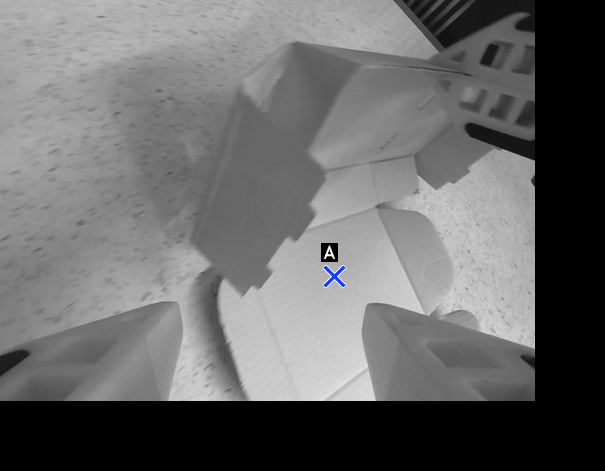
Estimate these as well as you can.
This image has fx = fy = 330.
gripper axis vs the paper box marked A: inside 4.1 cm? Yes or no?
No.
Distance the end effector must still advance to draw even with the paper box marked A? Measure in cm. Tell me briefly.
Still 11 cm.
